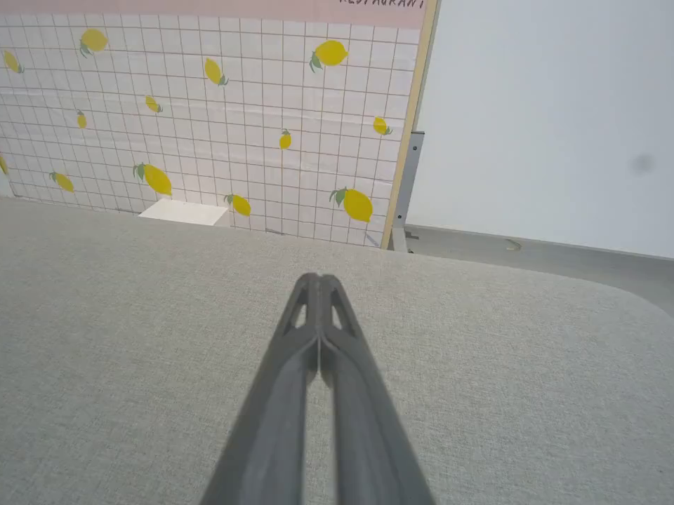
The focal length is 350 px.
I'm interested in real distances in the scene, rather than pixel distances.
How far is pixel (46, 333) located from pixel (184, 384)?
Approx. 0.136 meters.
camera to pixel (313, 488) distance pls
Approx. 0.207 meters.
Farther one, pixel (456, 106) or pixel (46, 333)?
Pixel (456, 106).
how far is pixel (326, 249) from pixel (313, 488) in real life
Approx. 0.279 meters.
I want to know how far pixel (164, 155) is from the camera.
Approx. 0.929 meters.
Please estimate how far pixel (164, 155) lies from pixel (456, 106).
Approx. 0.818 meters.
Depth of pixel (463, 365) from the viewer?
Approx. 0.302 meters.
Of pixel (326, 249) and pixel (184, 384), which one is farther from the camera?
Pixel (326, 249).
